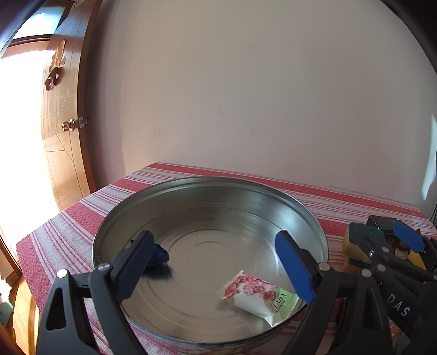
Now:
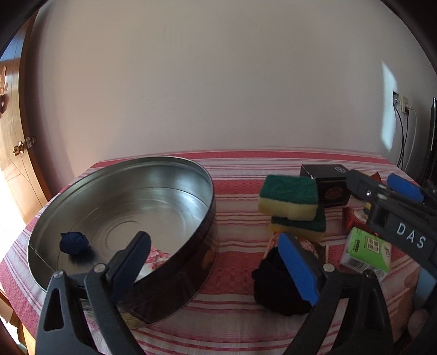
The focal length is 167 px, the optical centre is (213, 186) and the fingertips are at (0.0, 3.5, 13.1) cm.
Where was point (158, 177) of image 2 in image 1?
[251, 202]
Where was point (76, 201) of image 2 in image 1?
[153, 204]
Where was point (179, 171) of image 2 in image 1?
[274, 202]
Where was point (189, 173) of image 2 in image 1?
[285, 208]
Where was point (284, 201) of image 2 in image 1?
[365, 248]
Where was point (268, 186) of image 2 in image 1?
[352, 232]
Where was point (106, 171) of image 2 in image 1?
[194, 181]
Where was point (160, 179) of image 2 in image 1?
[252, 205]
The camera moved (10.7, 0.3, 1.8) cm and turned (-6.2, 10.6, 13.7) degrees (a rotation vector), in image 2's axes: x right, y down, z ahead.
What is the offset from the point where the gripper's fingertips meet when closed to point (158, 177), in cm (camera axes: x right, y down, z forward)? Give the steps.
Same point in image 1: (251, 202)
Lens distortion: small
With the camera's turn undone = (251, 202) rotated by (6.2, -10.6, -13.7) degrees = (220, 178)
Disparity in x = 220 - 158 = 62 px
Pixels from centre = 220 - 213 = 7 px
Depth = (focal length × move right - pixels from centre × move ahead) / disparity = (167 × 10.7 - 7 × 1.8) / 62 = (1786.9 - 12.6) / 62 = 1774.3 / 62 = 28.6 cm
Right of the camera ≈ -9.8 cm
Down from the camera ≈ -1.6 cm
Offset = (right, down, depth) - fingertips = (-9.8, -1.6, 28.6) - (0.0, 3.5, 13.1) = (-9.8, -5.1, 15.5) cm
Between the fingers? no
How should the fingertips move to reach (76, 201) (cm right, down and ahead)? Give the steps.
Same point in image 1: (153, 204)
Lens distortion: too large to triangulate
Depth by eye ≈ 21.9 cm
Right of the camera ≈ -24.2 cm
Down from the camera ≈ 2.7 cm
Offset = (right, down, depth) - fingertips = (-24.2, 2.7, 21.9) - (0.0, 3.5, 13.1) = (-24.2, -0.8, 8.8) cm
Between the fingers? no
